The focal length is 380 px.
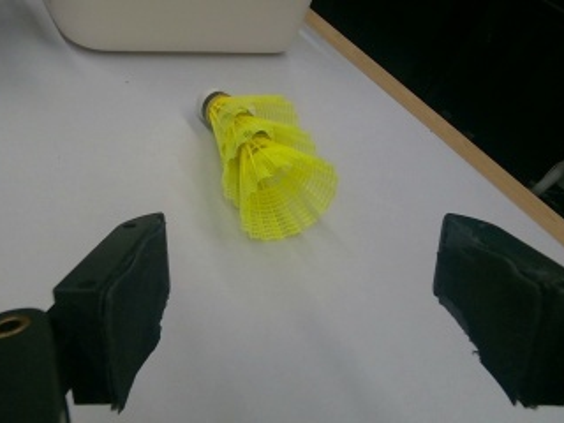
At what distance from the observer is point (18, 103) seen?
252 millimetres

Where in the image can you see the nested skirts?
[275,175]

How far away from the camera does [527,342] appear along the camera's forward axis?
0.227 ft

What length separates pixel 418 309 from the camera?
0.25m

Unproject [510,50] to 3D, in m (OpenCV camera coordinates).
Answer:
(0.795, -0.563, 1.353)

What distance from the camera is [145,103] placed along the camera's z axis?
0.30 meters

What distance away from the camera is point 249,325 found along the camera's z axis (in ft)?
0.67

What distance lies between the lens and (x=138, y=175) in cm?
24.6

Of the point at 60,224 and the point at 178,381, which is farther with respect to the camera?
the point at 60,224

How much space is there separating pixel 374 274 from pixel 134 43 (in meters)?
0.27

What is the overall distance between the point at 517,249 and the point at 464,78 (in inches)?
63.20

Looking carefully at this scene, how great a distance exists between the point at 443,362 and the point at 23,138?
0.29m

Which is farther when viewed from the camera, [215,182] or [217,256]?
[215,182]

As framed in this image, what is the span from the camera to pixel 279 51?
0.43 m

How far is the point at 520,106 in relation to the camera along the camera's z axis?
4.781 feet

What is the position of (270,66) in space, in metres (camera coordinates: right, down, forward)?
(-0.013, -0.156, 0.410)

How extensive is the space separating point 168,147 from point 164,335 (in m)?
0.14

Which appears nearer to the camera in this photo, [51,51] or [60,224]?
[60,224]
